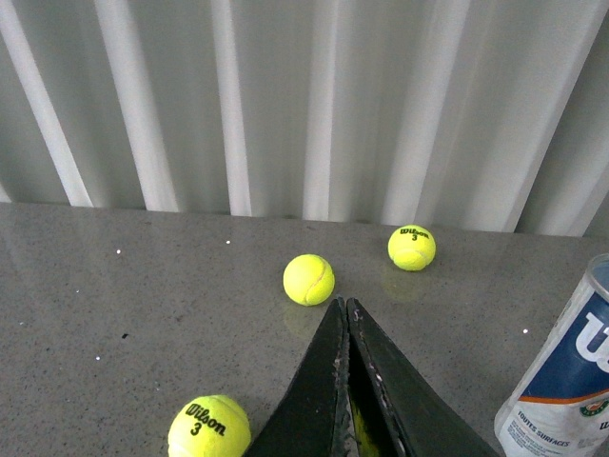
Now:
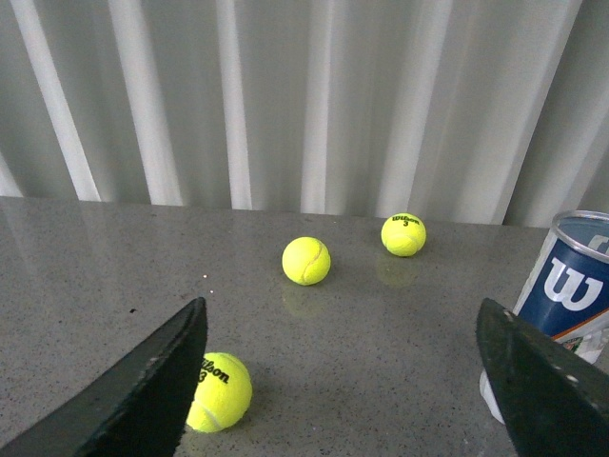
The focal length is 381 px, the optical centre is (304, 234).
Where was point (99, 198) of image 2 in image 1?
[91, 204]
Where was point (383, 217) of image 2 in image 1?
[390, 224]
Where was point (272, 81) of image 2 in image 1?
[273, 82]
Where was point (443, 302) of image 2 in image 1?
[454, 323]
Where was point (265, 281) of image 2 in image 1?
[266, 299]
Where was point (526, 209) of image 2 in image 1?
[541, 217]
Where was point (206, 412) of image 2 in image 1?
out of view
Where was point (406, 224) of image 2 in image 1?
[415, 238]
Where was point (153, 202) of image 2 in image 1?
[148, 207]
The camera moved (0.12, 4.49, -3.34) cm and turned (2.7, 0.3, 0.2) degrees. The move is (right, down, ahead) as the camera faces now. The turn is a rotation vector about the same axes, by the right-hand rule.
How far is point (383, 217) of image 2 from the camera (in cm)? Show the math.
Match in image 1: (390, 224)
Lens distortion: small
Corrected for the turn = (390, 224) rotated by (-2.7, -0.3, -0.2) degrees = (388, 242)
Parallax in y = 242 - 217 = 25 px
Pixels from centre = 242 - 234 = 8 px
Depth = (focal length · move down - pixels from centre · move ahead) / parallax = (381 · 4.49 - 8 · (-3.34)) / 25 = (1710.69 - (-26.72)) / 25 = 1737.41 / 25 = 69.5 cm
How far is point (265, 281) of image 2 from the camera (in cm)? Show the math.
Match in image 1: (266, 299)
Lens distortion: small
Corrected for the turn = (266, 299) rotated by (-2.7, -0.3, -0.2) degrees = (264, 318)
Parallax in y = 318 - 281 = 37 px
Pixels from centre = 318 - 234 = 84 px
Depth = (focal length · move down - pixels from centre · move ahead) / parallax = (381 · 4.49 - 84 · (-3.34)) / 37 = (1710.69 - (-280.56)) / 37 = 1991.25 / 37 = 53.8 cm
